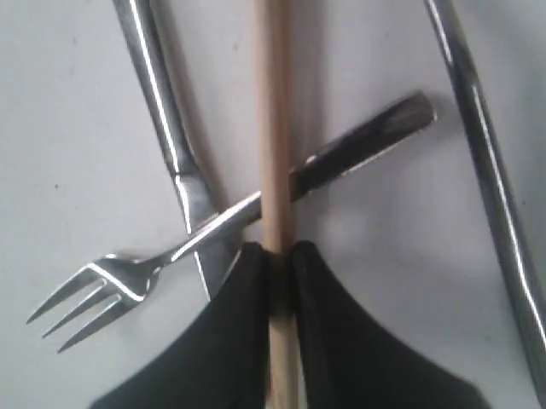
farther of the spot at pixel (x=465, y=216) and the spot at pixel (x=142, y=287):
spot at pixel (x=142, y=287)
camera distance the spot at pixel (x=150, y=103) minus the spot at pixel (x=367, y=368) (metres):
0.056
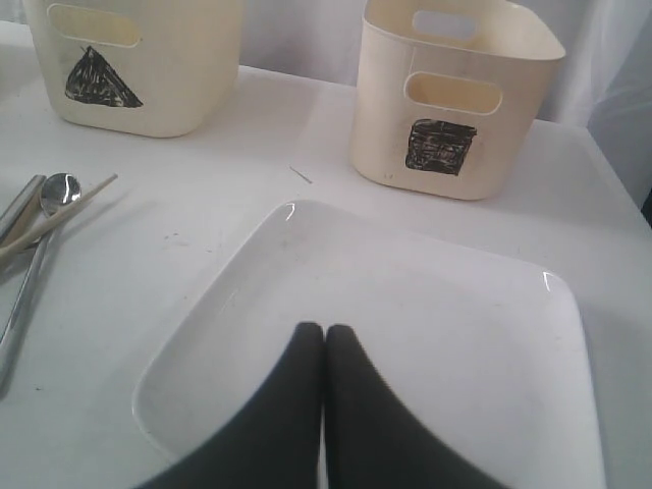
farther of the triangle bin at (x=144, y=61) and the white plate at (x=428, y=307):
triangle bin
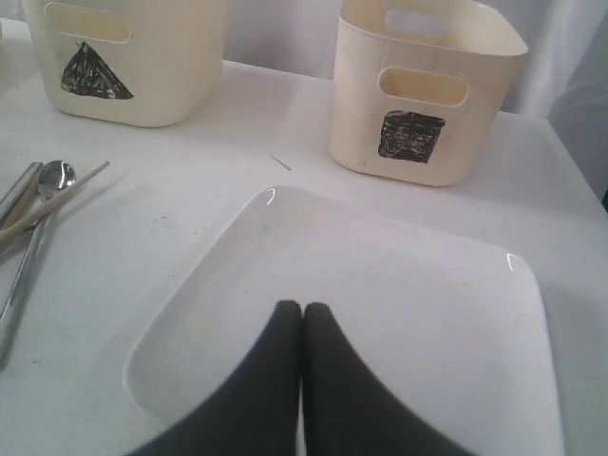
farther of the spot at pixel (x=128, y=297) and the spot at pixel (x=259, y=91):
spot at pixel (x=259, y=91)
